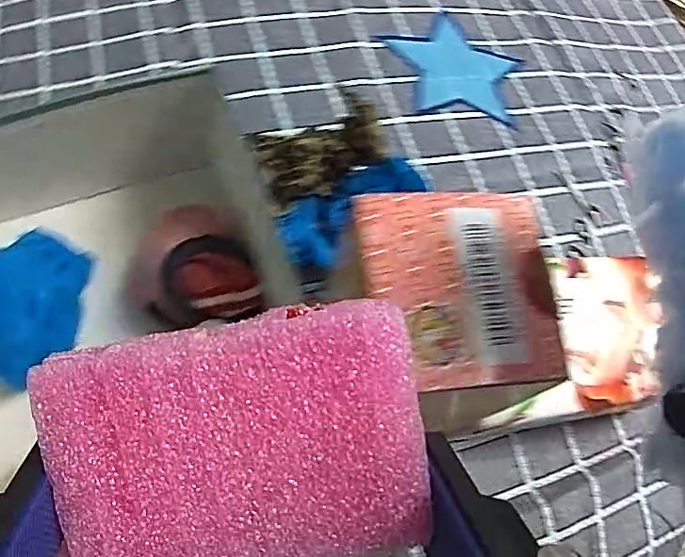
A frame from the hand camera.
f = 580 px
Comparing the spot at (628,293) and the spot at (117,79), the more distant object is the spot at (117,79).
Comparing the spot at (286,224) and the spot at (3,301), the more distant object is the spot at (286,224).
Comparing the spot at (672,400) and the spot at (270,203), the more distant object is the spot at (270,203).
